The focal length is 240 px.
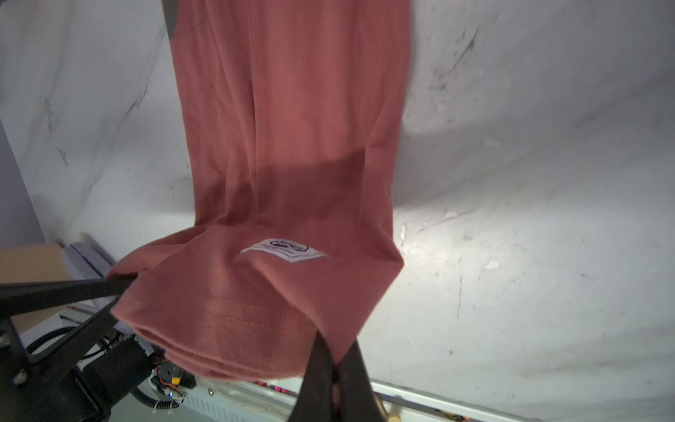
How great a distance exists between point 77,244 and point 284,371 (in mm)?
433

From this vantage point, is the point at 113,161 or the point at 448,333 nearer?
the point at 448,333

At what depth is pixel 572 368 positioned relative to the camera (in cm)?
15.0

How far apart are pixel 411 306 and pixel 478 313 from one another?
1.75 inches

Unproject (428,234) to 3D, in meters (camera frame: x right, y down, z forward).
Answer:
(0.066, 0.019, 0.166)

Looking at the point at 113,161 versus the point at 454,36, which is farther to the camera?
the point at 113,161

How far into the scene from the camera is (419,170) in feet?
0.52

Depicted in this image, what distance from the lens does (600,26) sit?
0.373 ft

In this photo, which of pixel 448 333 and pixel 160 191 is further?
pixel 160 191

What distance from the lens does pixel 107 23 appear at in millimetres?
245

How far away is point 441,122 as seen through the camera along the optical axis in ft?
0.49

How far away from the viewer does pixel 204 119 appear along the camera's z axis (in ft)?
0.70

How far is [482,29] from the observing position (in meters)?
0.13

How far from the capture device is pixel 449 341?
0.582ft

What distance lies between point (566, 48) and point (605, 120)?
4.0 centimetres

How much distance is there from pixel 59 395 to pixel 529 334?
1.488 feet

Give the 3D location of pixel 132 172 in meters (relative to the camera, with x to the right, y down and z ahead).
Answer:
(-0.243, -0.037, 0.284)

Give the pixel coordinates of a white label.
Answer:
(283, 250)
